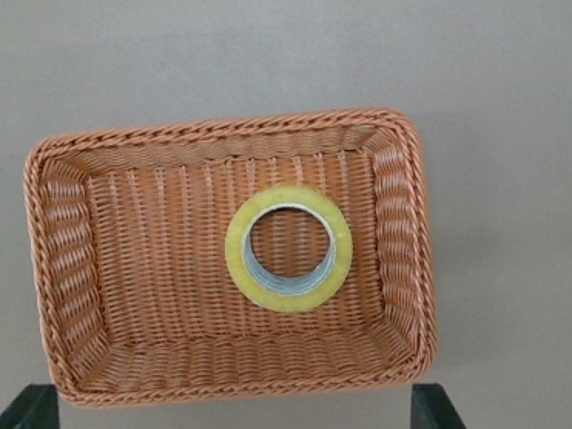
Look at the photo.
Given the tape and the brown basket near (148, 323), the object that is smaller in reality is the tape.
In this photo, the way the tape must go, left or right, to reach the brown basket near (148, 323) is left.
